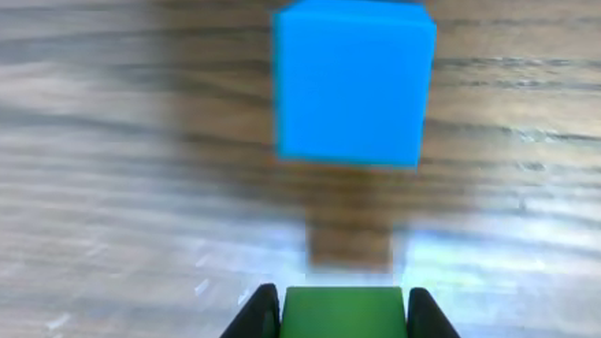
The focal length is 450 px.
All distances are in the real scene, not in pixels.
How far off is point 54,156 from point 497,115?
0.114 meters

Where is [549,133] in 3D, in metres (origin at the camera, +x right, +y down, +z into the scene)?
(0.059, -0.008, 0.100)

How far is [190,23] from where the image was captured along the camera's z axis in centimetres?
10.4

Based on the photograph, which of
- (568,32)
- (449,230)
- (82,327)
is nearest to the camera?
(568,32)

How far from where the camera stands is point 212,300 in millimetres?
140

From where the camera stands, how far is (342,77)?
3.14 inches

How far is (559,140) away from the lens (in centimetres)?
10.1

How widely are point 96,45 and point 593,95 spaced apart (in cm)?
11.5

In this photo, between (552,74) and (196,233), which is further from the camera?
(196,233)

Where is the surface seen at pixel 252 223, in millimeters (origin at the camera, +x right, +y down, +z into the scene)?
(-13, 15, 125)

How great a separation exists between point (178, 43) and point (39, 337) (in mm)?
116

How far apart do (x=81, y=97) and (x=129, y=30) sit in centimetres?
2.3

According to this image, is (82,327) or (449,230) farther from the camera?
(82,327)

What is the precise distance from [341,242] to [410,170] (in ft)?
0.094

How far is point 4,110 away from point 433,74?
107 millimetres

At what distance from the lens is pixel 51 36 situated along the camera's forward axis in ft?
0.362

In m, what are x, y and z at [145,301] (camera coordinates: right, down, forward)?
(-0.048, 0.041, 0.144)

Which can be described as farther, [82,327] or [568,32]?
[82,327]

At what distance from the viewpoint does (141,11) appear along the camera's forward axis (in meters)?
0.105

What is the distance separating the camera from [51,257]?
0.464 feet

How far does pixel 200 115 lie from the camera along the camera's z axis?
11.3cm

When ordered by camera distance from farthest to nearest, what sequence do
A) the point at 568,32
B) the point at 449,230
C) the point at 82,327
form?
the point at 82,327
the point at 449,230
the point at 568,32

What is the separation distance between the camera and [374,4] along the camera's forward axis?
8.9cm
